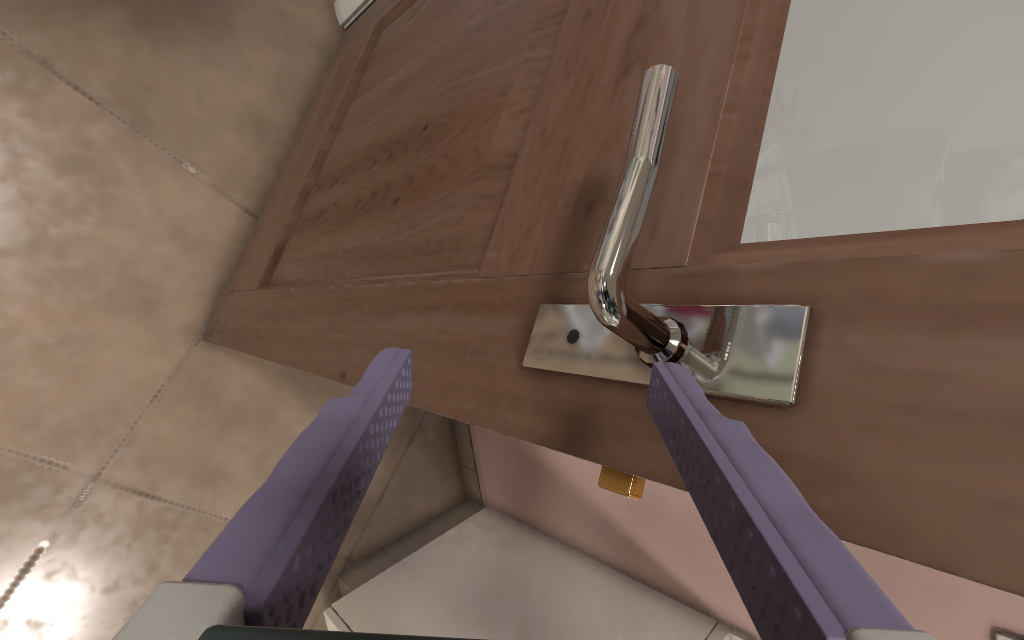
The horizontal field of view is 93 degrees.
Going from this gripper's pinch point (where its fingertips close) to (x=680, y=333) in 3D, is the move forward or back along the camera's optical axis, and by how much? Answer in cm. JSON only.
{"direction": "forward", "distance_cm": 5.3}

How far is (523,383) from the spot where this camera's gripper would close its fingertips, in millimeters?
126

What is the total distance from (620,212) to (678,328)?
0.062m

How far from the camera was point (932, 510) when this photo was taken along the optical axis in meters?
0.148

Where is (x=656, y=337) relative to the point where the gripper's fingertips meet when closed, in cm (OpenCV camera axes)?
(5.7, -1.2, 4.6)

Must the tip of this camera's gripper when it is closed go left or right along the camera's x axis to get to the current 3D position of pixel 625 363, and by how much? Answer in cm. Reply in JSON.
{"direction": "right", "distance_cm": 5.0}

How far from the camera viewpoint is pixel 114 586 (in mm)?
897

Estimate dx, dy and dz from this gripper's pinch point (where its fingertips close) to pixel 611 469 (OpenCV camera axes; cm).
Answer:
(4.4, 5.6, 7.8)

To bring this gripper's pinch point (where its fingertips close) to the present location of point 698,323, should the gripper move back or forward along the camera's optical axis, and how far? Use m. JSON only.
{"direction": "forward", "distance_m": 0.054}

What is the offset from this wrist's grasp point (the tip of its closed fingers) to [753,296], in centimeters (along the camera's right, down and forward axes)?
(9.9, -3.0, 4.6)

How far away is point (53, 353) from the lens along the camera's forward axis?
832 millimetres

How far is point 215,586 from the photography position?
6.9 cm

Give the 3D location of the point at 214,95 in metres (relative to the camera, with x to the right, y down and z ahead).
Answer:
(-0.600, -0.453, 0.979)

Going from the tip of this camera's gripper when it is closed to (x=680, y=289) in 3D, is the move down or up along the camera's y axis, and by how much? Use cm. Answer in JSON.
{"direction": "up", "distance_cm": 3.5}

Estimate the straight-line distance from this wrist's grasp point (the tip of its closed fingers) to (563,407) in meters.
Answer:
0.103

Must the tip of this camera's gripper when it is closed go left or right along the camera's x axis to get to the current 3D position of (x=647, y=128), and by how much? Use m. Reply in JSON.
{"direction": "right", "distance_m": 0.051}

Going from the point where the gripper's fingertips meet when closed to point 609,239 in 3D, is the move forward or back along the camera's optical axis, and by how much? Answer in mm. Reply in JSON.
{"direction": "forward", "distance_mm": 28}

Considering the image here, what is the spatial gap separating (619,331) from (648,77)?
0.389 feet

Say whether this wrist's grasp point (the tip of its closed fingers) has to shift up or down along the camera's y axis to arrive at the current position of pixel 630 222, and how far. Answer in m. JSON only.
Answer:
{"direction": "up", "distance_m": 0.059}
